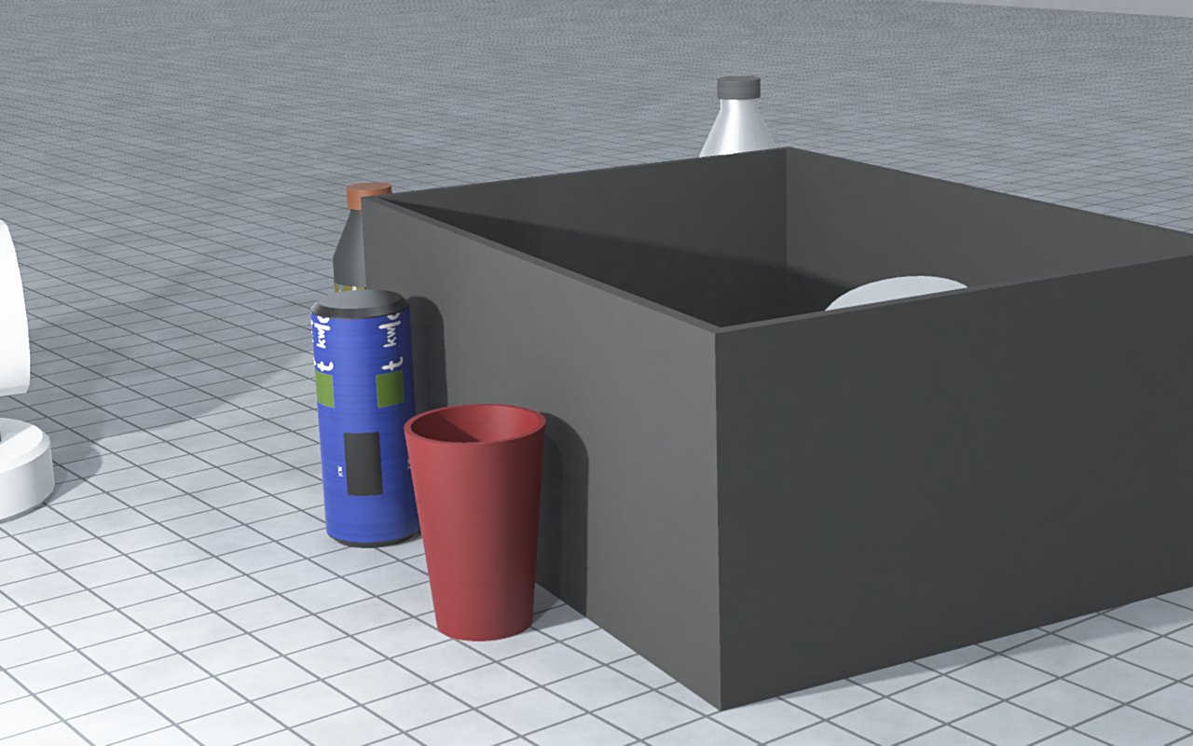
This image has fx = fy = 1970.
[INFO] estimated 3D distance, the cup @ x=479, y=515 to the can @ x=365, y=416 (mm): 153
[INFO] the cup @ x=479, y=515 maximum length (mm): 116
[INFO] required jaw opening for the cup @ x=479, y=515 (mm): 56
